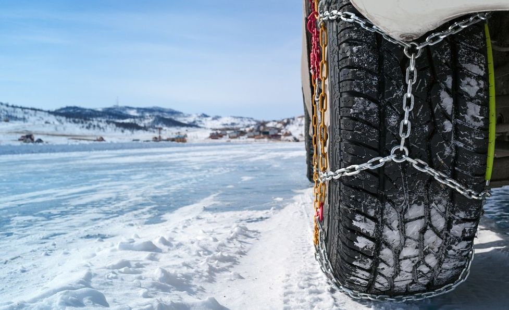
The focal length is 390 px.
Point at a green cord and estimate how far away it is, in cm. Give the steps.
Position in the image: (492, 105)
Edge pixels: (486, 24), (491, 178)
Size in the image = sqrt((491 - 486)^2 + (178 - 24)^2) = 154 px
Physical size: about 26.0 cm
Distance = focal length * physical size / size in the image = 390 * 26.0 / 154 = 65.8 cm
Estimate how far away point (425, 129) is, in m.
0.63
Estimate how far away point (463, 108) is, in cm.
63.7
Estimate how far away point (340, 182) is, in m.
0.67
